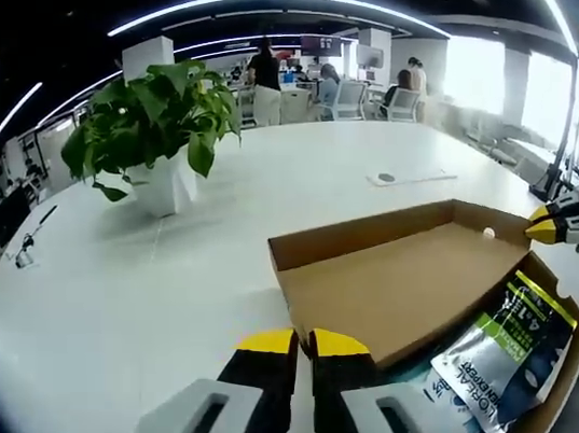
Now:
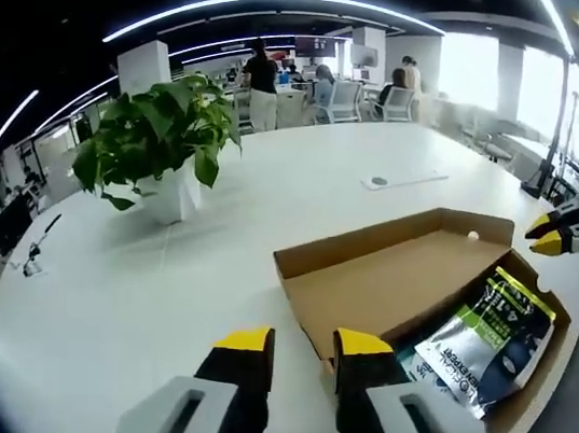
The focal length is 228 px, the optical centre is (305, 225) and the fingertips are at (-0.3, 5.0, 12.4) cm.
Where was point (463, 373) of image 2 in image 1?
[483, 390]
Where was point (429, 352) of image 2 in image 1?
[446, 367]
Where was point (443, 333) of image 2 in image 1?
[462, 345]
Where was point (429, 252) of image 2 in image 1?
[441, 248]
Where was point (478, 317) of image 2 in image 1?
[498, 326]
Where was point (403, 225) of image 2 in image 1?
[413, 215]
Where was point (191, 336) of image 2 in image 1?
[184, 333]
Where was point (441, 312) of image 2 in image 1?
[460, 322]
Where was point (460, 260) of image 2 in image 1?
[474, 258]
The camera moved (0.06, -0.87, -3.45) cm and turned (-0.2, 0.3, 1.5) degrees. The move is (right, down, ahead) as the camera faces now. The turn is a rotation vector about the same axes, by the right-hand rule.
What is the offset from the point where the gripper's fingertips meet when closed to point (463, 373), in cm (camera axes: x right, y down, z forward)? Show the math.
Match in image 1: (483, 390)
Lens distortion: too large to triangulate
Depth ≈ 14.7 cm
Right of the camera ≈ 15.6 cm
Down from the camera ≈ 14.7 cm
From the fingertips = (right, down, depth) - fingertips = (15.6, 14.7, 14.7) - (-0.3, 5.0, 12.4) = (15.9, 9.7, 2.3) cm
Between the fingers? no
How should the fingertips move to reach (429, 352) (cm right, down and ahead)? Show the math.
Match in image 1: (446, 367)
Lens distortion: too large to triangulate
Depth ≈ 18.2 cm
Right of the camera ≈ 12.9 cm
Down from the camera ≈ 13.2 cm
From the fingertips = (right, down, depth) - fingertips = (12.9, 13.2, 18.2) - (-0.3, 5.0, 12.4) = (13.2, 8.2, 5.8) cm
Between the fingers? no
